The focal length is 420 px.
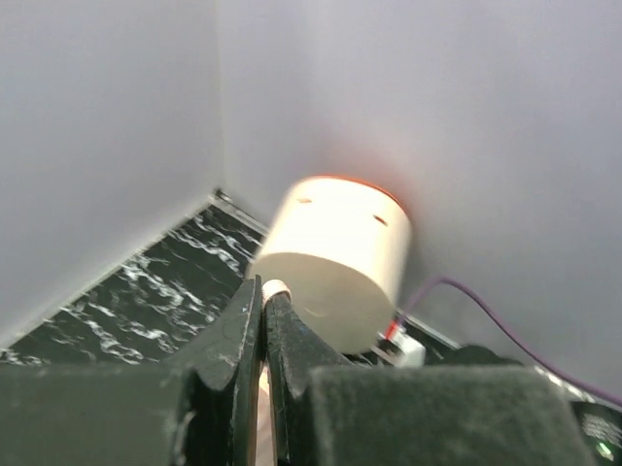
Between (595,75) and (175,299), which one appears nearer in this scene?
(595,75)

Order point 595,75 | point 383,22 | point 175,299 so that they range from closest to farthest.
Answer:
point 595,75, point 383,22, point 175,299

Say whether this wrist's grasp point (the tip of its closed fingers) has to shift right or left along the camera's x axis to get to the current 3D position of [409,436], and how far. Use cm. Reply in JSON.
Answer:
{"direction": "right", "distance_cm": 2.4}

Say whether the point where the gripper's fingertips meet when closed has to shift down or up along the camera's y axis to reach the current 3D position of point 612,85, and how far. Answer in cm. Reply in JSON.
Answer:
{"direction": "up", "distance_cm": 17.4}

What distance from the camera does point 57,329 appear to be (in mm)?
703

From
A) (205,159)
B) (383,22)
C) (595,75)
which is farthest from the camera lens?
(205,159)

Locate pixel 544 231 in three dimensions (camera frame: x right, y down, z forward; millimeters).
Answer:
(313, -2, 596)

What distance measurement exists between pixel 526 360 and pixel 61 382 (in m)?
0.831

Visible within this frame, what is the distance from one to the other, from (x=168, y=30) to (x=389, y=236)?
1.624 ft

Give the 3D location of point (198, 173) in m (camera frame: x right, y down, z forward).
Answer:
(-0.251, -0.133, 0.918)

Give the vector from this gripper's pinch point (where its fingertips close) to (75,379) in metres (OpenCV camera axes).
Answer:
(-0.002, -0.009, -0.117)

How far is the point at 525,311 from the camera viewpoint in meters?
0.685

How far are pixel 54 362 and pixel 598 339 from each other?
2.770 feet

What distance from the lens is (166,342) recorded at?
712 mm

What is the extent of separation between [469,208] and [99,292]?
66.7 centimetres

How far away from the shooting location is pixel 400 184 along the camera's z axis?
0.692 m

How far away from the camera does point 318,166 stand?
2.556ft

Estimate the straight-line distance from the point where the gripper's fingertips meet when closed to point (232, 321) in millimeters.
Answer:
48

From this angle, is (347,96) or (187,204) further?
(187,204)

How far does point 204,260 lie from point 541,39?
65.6cm

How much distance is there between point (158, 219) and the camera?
88.2cm

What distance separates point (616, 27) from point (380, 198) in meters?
0.325

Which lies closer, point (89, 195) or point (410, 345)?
point (410, 345)

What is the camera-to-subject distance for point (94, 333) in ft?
2.314

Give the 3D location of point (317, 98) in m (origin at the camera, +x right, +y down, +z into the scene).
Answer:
(0.009, -0.222, 0.698)

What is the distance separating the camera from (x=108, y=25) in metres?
0.594

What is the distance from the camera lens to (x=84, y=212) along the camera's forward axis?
0.712 m
